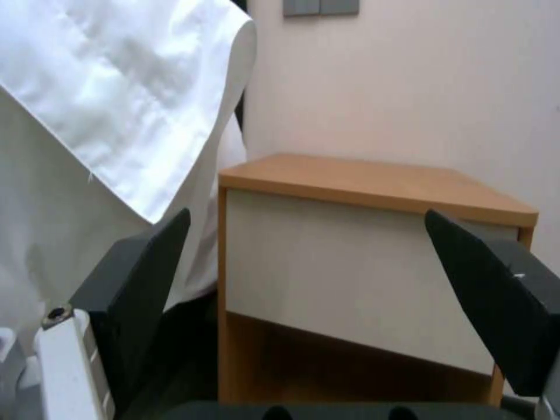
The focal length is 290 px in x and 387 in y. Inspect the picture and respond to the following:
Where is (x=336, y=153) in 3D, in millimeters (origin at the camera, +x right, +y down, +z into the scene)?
(136, -100, 687)

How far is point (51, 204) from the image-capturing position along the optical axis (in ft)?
0.67

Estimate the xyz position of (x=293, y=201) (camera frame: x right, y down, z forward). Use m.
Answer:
(0.018, -0.007, 0.382)

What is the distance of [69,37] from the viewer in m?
0.16

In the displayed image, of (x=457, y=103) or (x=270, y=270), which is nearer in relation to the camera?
(x=270, y=270)

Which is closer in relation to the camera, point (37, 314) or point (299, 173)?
point (37, 314)

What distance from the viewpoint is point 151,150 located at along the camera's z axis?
17.2cm

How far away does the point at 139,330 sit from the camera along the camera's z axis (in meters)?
0.09

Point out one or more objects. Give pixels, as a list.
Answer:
- table (374, 186)

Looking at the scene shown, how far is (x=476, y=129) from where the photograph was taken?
59.6 cm

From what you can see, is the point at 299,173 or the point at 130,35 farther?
the point at 299,173

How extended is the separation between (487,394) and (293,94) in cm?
56.3

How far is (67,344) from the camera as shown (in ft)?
0.21

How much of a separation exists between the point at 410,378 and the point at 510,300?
0.69m

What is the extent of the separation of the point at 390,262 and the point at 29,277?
35.6 centimetres

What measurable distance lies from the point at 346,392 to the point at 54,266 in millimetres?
591

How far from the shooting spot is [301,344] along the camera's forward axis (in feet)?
2.48

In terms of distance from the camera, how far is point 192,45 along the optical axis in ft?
0.62
